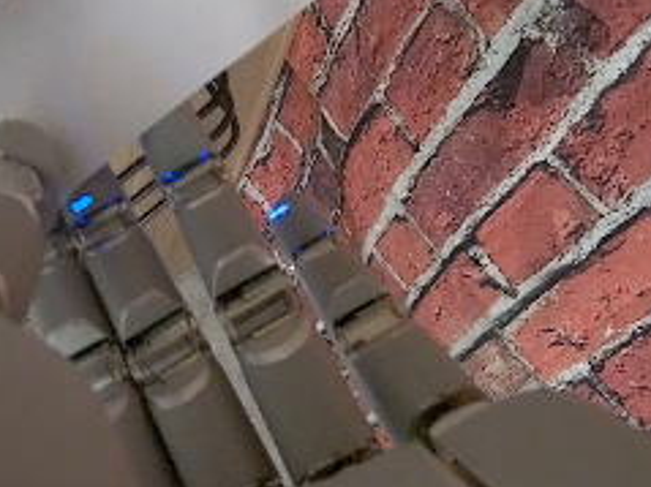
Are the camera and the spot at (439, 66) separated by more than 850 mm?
No
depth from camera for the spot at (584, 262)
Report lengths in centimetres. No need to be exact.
It's about 51 cm away.
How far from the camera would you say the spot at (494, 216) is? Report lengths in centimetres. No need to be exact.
Looks like 55 cm.
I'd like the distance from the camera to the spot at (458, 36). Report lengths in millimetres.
That's 522 mm.
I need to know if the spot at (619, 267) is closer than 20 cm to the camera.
No
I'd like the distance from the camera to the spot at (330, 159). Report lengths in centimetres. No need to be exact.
Somewhere near 68 cm.
